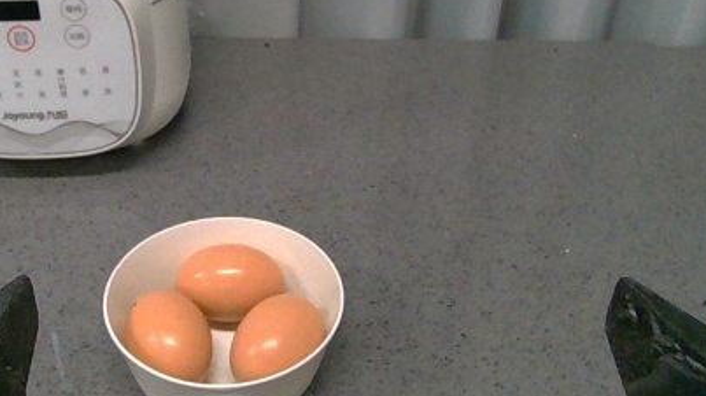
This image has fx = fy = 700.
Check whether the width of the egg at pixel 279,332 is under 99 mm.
yes
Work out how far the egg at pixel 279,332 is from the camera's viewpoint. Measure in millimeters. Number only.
331
